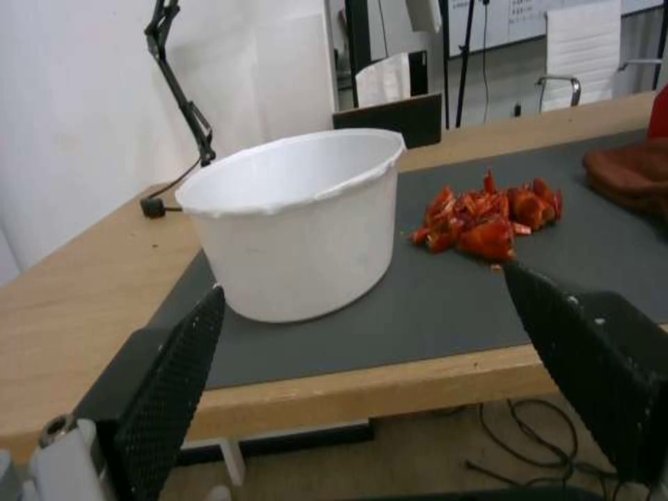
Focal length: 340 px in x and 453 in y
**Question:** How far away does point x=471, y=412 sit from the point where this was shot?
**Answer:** 45.1 inches.

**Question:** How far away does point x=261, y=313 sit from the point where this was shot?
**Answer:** 11.9 inches.

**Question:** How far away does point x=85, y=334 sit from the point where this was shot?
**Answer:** 13.5 inches.

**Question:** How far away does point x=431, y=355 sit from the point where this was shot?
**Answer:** 10.0 inches.

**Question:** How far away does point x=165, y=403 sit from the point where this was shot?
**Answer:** 3.0 inches.

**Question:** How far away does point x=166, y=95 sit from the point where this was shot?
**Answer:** 31.6 inches.

